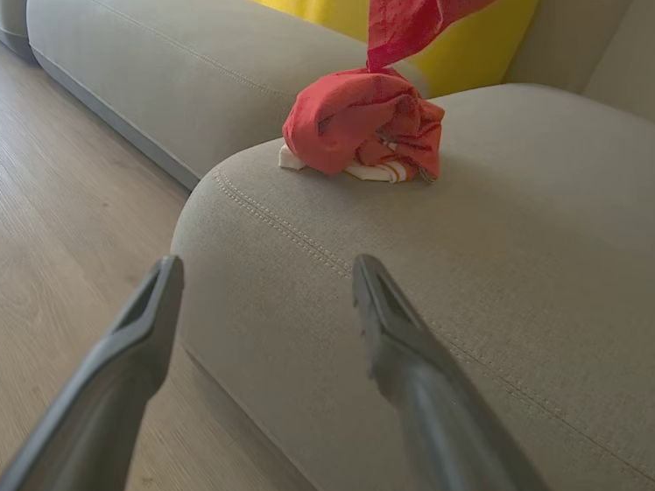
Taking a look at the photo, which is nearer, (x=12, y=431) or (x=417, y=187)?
(x=417, y=187)

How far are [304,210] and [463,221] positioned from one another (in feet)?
0.48

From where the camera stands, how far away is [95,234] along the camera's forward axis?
80.3 cm

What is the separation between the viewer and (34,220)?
2.598ft

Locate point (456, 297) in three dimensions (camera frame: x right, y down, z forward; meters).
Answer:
(0.100, 0.040, 0.352)

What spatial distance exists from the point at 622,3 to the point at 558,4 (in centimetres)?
16.2

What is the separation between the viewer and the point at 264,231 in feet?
1.33

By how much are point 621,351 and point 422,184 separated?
21.4 cm

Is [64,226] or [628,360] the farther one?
[64,226]

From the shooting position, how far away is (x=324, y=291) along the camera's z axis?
0.37 metres

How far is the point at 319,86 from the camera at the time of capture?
38.4 cm

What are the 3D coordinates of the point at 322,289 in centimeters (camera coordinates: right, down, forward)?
(-0.5, 3.7, 37.1)

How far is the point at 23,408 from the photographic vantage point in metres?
0.52

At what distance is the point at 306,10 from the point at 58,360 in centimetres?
113.0

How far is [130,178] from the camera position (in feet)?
3.23

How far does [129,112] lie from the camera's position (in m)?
0.95

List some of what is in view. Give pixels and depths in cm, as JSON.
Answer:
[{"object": "grey seat", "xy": [509, 264], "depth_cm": 38.0}]

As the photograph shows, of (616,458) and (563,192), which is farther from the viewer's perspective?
(563,192)
